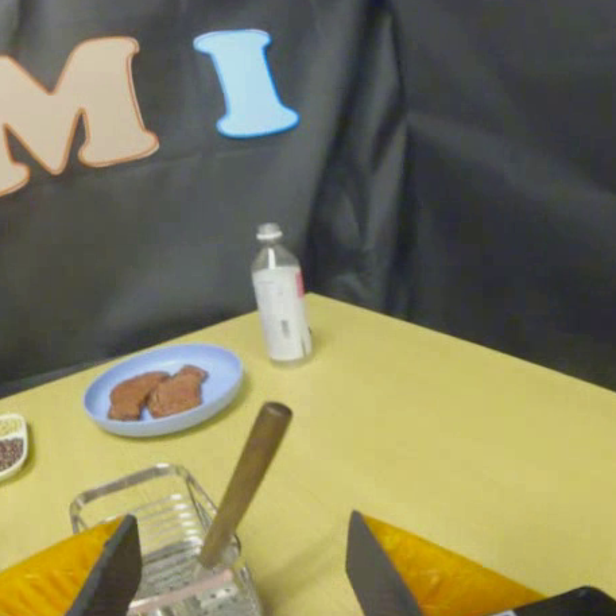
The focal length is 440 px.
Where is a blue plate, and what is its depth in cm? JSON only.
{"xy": [175, 356], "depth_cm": 64.6}
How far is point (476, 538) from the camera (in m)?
0.26
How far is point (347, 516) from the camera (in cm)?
31.1
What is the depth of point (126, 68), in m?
0.65
